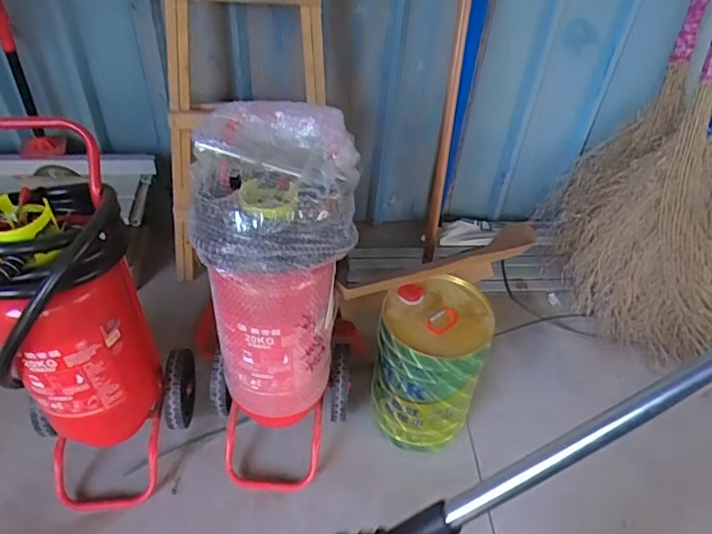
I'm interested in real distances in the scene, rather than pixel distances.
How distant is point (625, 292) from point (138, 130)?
1.71 meters

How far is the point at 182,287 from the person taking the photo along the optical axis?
1831mm

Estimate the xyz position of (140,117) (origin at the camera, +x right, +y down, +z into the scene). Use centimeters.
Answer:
(-72.0, -49.9, 176.0)

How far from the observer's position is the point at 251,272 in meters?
0.99

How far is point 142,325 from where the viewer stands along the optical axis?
4.116ft

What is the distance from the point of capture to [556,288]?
1.80 metres

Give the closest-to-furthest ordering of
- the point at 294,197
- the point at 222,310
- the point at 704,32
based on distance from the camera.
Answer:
the point at 294,197
the point at 222,310
the point at 704,32

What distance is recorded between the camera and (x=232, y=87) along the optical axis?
1.71 m

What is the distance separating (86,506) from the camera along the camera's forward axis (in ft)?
4.32

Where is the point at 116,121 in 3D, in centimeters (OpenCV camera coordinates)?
(-80.5, -49.0, 177.4)

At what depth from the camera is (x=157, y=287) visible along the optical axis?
1.78m

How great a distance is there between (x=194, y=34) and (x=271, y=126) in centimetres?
76.7

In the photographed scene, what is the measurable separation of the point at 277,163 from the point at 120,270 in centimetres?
41.4

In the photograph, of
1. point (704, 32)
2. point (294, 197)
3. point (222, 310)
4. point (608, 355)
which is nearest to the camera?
point (294, 197)

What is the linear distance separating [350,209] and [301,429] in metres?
0.69

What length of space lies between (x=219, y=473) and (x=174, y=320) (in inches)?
20.81

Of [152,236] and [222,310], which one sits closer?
[222,310]

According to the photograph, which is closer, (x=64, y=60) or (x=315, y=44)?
(x=315, y=44)

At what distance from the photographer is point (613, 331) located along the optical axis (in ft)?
5.64

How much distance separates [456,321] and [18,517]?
3.907ft

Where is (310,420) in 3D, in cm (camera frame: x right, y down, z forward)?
(-12.4, 41.5, 142.3)

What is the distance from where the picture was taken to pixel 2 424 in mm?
1527
